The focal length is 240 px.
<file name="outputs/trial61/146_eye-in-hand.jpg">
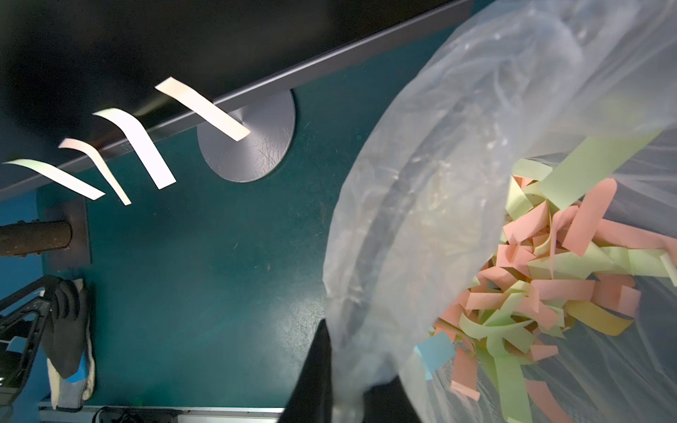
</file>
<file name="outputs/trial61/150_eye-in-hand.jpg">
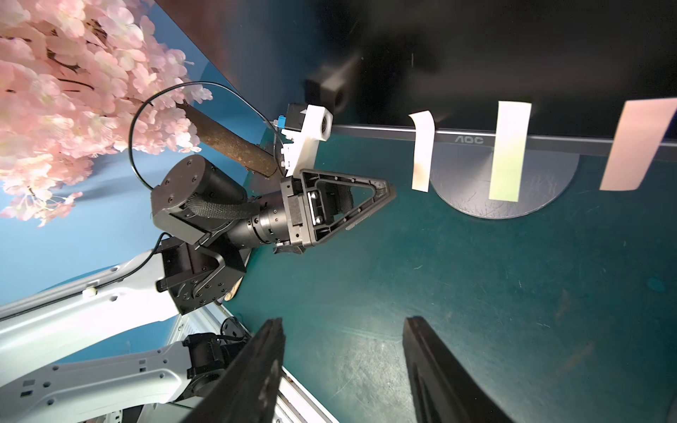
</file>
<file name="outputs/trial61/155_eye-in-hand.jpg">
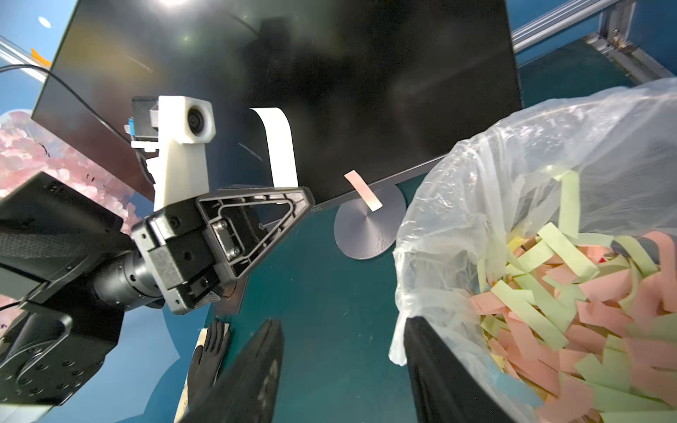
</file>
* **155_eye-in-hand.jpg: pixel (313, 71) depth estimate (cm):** 26
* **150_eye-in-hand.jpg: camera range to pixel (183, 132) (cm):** 42
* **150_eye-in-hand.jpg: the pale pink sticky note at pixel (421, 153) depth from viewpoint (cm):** 24
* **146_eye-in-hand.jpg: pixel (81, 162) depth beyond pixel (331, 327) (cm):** 18
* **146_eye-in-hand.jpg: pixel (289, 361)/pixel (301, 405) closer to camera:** pixel (301, 405)
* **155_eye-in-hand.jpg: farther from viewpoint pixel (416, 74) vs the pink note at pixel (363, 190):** pink note at pixel (363, 190)
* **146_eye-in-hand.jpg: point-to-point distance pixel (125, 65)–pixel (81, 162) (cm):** 17
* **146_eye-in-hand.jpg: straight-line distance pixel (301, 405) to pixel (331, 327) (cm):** 2
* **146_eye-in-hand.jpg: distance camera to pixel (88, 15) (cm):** 13
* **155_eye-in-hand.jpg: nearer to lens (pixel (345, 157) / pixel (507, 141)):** pixel (507, 141)
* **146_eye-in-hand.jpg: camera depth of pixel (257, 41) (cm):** 16
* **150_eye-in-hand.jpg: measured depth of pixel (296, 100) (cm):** 30
